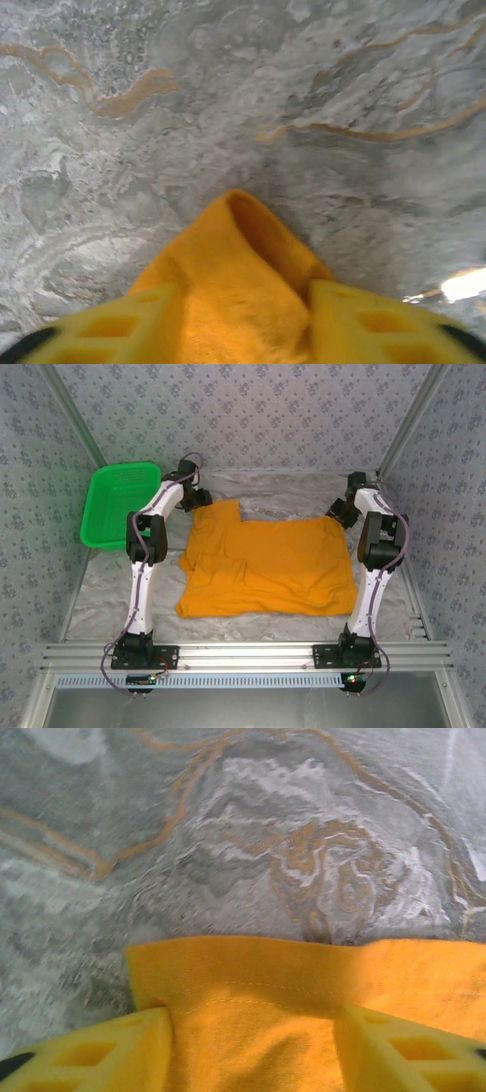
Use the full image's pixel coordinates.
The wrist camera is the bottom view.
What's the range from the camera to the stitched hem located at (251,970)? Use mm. 96 mm
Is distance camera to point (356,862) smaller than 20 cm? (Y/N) Y
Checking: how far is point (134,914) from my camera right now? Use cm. 8.8 cm
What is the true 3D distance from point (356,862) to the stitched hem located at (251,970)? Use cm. 5.4 cm
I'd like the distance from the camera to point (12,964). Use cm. 8.1 cm
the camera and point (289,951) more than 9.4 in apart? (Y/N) N
